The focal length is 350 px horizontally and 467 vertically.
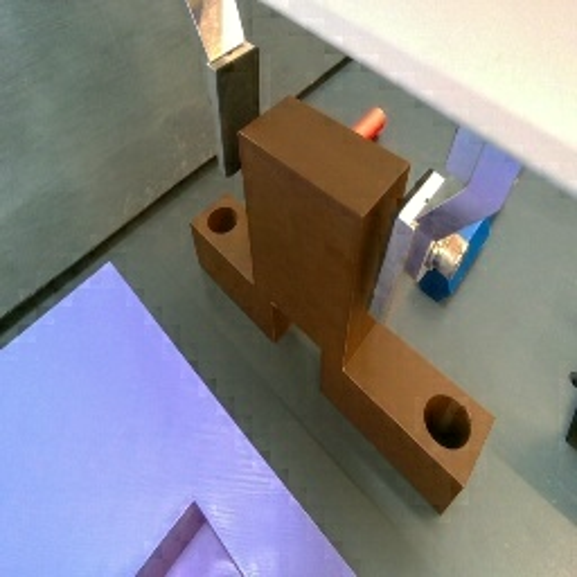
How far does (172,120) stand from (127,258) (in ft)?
0.29

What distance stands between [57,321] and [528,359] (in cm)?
24.3

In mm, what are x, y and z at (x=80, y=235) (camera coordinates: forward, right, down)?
(240, -138, -29)

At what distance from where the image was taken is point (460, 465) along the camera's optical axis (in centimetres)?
14.1

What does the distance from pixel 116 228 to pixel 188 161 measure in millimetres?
69

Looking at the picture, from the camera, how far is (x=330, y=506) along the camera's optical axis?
0.539ft

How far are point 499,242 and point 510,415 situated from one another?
0.331ft

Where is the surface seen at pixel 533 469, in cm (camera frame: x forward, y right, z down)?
(16.8, 12.1, 6.5)

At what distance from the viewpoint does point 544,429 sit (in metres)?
0.18

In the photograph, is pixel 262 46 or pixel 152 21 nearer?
pixel 152 21

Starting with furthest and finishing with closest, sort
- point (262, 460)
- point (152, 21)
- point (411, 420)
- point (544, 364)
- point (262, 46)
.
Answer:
1. point (262, 46)
2. point (152, 21)
3. point (544, 364)
4. point (411, 420)
5. point (262, 460)

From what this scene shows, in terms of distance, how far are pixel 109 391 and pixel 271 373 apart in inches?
3.48

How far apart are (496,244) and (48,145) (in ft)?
1.00

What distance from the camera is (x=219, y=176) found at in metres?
0.29

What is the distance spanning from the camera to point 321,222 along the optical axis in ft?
0.42

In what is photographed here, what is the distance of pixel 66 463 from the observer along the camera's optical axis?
124 millimetres

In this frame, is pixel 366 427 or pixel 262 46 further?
pixel 262 46

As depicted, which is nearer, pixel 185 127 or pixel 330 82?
pixel 185 127

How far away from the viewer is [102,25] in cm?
25.0

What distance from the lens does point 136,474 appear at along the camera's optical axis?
0.397ft

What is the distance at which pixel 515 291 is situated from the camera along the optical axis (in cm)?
22.1

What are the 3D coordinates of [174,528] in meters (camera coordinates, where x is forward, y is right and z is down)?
(0.114, -0.035, 0.058)

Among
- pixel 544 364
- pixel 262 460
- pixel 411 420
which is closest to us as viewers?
pixel 262 460
